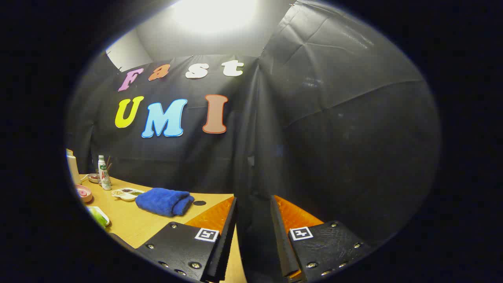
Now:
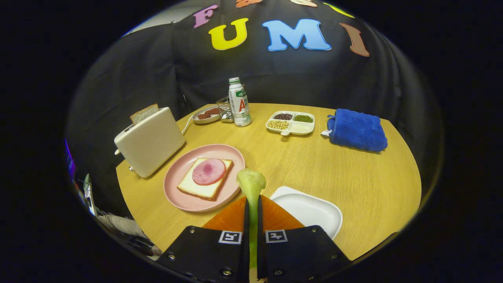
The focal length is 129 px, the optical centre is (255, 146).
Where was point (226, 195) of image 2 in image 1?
hidden
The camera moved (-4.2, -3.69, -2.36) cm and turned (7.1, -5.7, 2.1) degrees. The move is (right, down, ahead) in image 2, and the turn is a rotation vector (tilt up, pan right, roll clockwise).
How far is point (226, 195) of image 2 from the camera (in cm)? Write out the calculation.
Same point in image 1: hidden, so can't triangulate
Depth ≈ 23.6 cm
